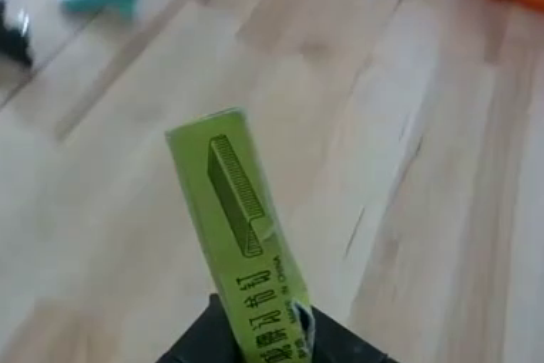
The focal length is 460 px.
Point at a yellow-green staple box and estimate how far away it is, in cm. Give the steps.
Location: (262, 289)
Opposite edges: (211, 270), (286, 248)
Size in the image = sqrt((286 - 211)^2 + (270 - 248)^2) = 78 px
True size: about 1.4 cm
Distance from the camera = focal length * true size / size in the image = 460 * 1.4 / 78 = 8.3 cm
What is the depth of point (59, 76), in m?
0.281
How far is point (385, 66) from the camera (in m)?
0.326
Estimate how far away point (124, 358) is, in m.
0.206
